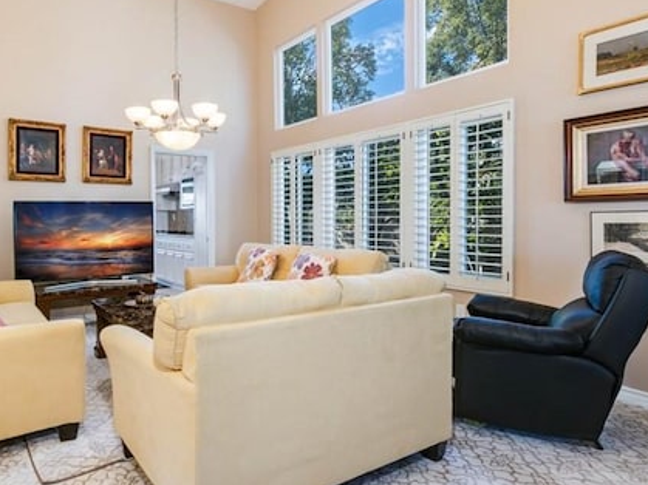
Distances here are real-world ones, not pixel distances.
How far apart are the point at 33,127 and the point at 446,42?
4.40 metres

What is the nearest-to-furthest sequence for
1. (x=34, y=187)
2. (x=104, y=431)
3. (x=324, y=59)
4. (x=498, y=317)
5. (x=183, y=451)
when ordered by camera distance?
(x=183, y=451) → (x=104, y=431) → (x=498, y=317) → (x=34, y=187) → (x=324, y=59)

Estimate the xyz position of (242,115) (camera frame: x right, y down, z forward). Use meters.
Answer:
(-1.19, -1.84, 6.41)

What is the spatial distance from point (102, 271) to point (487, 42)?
4.46m

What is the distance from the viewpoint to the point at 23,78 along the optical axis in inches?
181

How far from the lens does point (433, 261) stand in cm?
453

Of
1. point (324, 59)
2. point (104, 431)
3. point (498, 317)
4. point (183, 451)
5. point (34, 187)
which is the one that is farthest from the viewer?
point (324, 59)

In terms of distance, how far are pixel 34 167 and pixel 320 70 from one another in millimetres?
3558

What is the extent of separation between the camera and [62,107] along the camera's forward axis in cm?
486

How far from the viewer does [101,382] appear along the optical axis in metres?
3.35

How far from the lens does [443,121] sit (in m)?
4.34

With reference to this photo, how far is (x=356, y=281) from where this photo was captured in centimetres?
211

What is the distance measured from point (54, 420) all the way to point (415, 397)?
1.89 metres

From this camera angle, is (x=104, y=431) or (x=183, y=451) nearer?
(x=183, y=451)

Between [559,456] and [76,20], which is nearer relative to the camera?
[559,456]

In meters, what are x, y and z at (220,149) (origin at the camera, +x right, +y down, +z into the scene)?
(-1.46, -1.31, 6.23)

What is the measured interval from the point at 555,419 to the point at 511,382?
10.8 inches

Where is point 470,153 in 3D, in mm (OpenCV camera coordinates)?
(1267, -795, 4196)

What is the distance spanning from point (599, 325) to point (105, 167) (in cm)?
496

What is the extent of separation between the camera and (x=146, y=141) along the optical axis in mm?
5485

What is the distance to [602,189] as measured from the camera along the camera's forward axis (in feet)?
11.3

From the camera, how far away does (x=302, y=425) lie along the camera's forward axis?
6.18 feet
